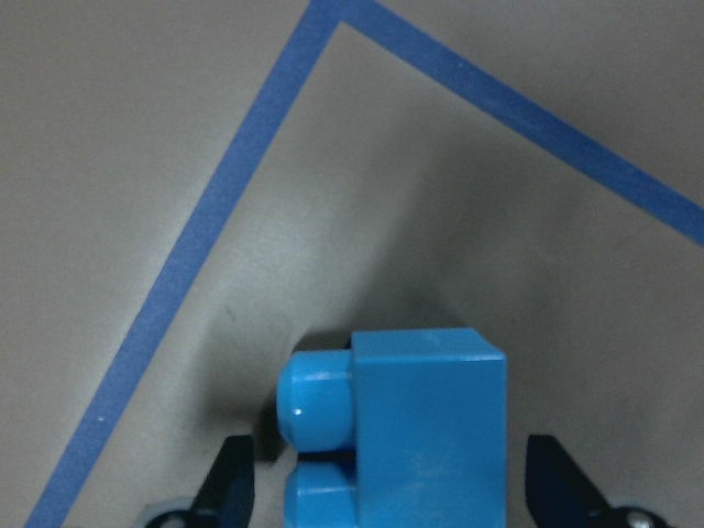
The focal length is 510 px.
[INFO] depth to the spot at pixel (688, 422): 161 mm
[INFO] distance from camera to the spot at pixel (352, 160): 150 mm
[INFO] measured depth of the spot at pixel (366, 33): 147 mm
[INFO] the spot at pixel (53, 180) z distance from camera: 147 mm
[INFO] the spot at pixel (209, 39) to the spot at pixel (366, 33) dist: 45 mm
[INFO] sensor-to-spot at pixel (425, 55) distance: 148 mm
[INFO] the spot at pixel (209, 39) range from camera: 145 mm
